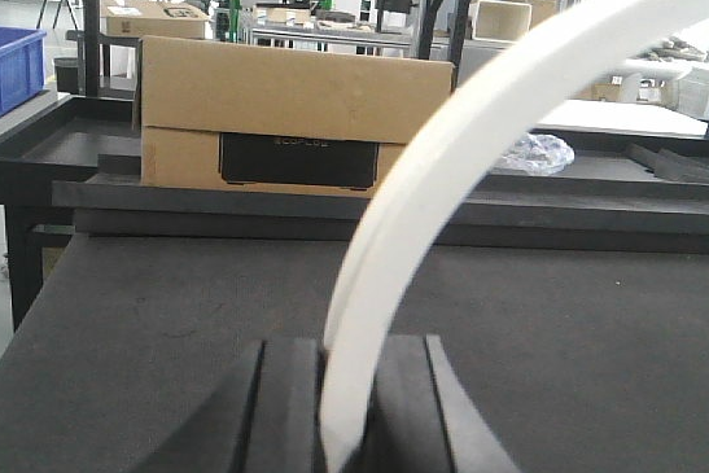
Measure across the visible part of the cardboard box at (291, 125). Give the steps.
Actual span ≈ 21.4 cm
Edge pixels: (286, 191), (297, 50)
Span in the image = √((297 − 286)² + (191 − 50)²) = 141 px
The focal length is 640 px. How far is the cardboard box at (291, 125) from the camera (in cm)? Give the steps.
Depth = focal length × actual span / span in the image = 640 × 21.4 / 141 = 97.1 cm
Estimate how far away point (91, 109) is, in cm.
171.7
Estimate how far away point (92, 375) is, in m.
0.644
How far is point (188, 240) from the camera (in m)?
0.964
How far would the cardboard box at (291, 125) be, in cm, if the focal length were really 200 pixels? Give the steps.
Depth = focal length × actual span / span in the image = 200 × 21.4 / 141 = 30.4 cm
